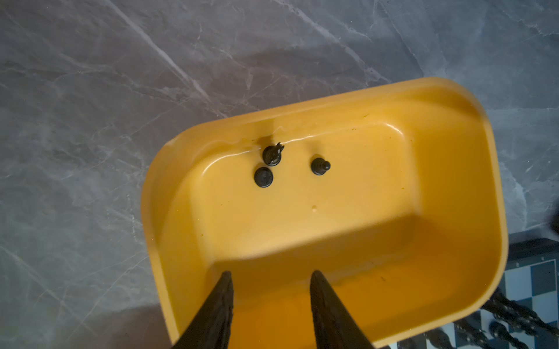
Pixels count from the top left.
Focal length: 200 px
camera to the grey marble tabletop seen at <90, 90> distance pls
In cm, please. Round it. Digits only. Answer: 17
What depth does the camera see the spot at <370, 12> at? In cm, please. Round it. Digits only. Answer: 20
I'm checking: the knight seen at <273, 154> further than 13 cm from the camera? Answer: Yes
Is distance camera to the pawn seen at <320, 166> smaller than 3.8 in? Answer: No
